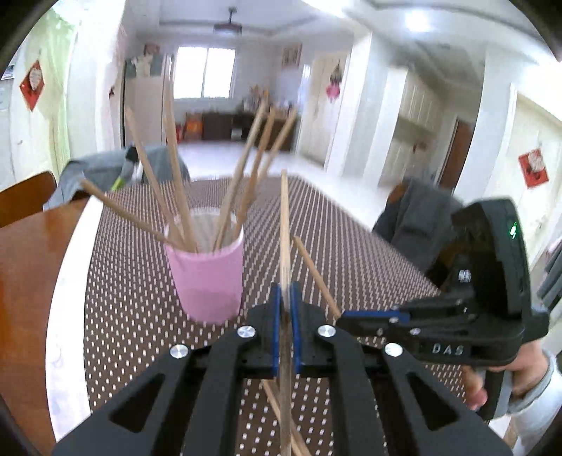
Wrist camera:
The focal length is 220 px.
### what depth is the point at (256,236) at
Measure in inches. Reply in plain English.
Depth: 14.9 inches.

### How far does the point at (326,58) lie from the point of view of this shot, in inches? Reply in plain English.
I'd estimate 101.0 inches.

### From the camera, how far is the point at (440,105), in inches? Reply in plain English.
Looks like 106.9 inches.

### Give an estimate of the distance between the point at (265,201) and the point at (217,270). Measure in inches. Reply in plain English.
That's roughly 12.9 inches.

